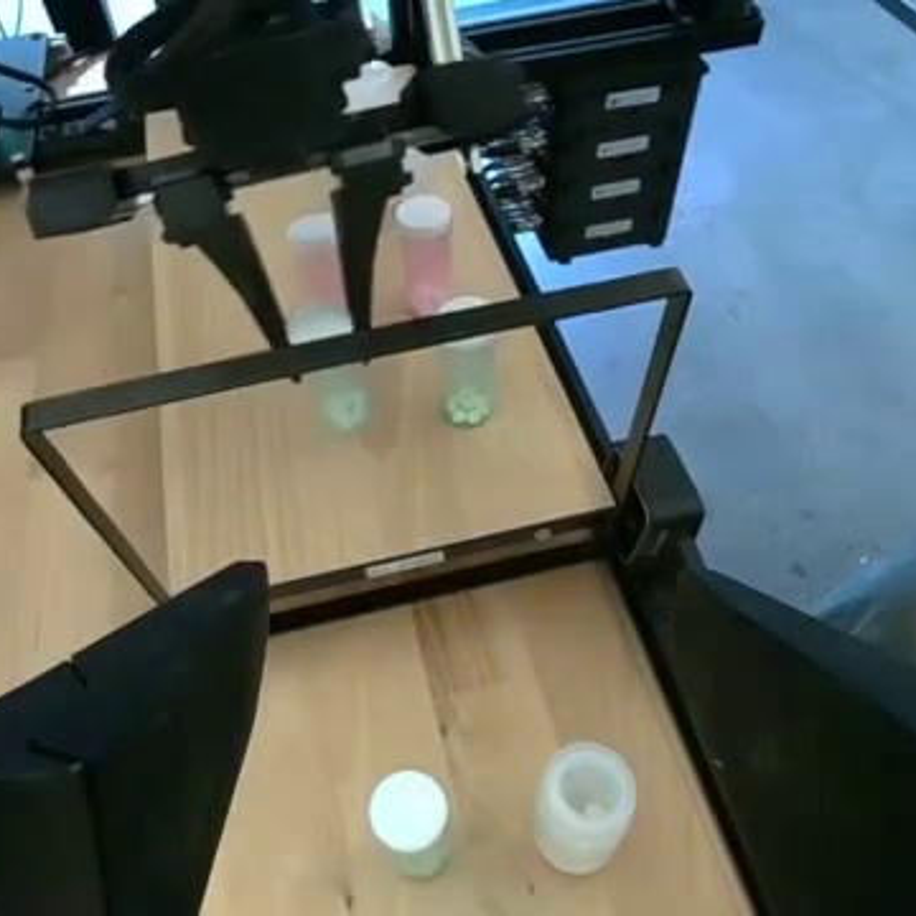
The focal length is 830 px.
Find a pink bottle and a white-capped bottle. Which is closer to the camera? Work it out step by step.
Pink bottle: pixel (426, 242), depth ≈ 40.2 cm
White-capped bottle: pixel (410, 815), depth ≈ 27.6 cm
Depths: 27.6 < 40.2
Answer: white-capped bottle
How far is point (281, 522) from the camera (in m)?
0.37
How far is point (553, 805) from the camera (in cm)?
27.3
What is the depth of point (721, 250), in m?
1.79
